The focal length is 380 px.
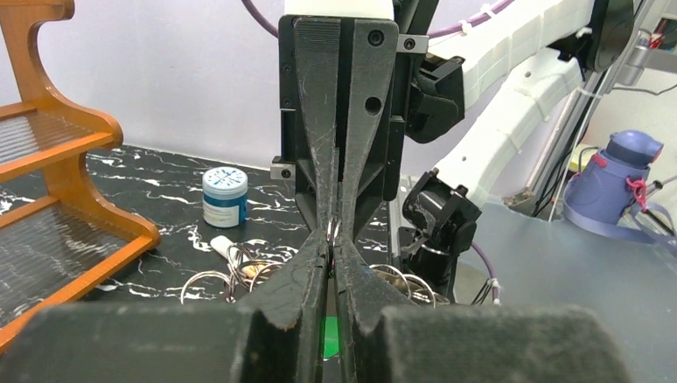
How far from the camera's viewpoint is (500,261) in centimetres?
60.3

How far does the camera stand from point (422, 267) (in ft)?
1.668

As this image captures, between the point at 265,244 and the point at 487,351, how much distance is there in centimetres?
53.3

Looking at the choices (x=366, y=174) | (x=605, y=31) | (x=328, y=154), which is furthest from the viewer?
(x=605, y=31)

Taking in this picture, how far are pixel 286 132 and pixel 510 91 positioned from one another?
0.336m

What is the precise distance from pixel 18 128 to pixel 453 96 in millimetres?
469

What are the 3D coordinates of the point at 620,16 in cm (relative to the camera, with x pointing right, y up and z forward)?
(29.5, 18.3, 39.3)

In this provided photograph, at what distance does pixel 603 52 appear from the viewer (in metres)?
0.413

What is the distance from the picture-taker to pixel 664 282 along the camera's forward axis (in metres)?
0.632

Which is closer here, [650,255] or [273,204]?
[273,204]

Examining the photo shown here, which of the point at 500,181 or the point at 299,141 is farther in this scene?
the point at 500,181

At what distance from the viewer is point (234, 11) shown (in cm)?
64.0

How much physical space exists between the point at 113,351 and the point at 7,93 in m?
0.892

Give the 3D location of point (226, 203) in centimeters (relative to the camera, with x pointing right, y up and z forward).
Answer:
(-16.2, -1.7, 54.3)

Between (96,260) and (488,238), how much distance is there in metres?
0.593

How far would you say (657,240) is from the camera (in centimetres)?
71.4

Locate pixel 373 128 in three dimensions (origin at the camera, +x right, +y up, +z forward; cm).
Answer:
(1.7, 3.0, 17.8)

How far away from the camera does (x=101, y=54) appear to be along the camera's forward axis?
0.694 meters

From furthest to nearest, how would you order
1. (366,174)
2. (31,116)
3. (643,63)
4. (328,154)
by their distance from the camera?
1. (643,63)
2. (31,116)
3. (366,174)
4. (328,154)

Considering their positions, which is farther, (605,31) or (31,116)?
(31,116)

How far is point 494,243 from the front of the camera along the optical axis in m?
0.647

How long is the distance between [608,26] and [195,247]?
21.77 inches

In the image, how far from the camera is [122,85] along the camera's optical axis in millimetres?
721
